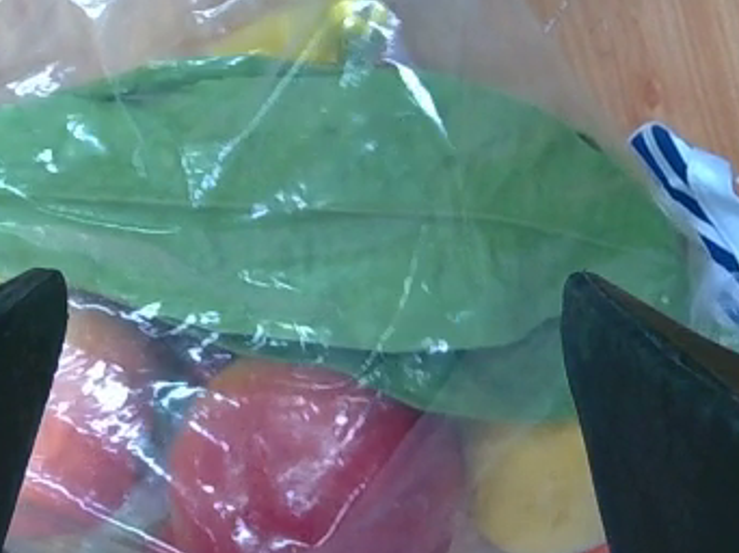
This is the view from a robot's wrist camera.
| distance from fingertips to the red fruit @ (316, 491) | 6.8 centimeters |
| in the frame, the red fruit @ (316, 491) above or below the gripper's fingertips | below |
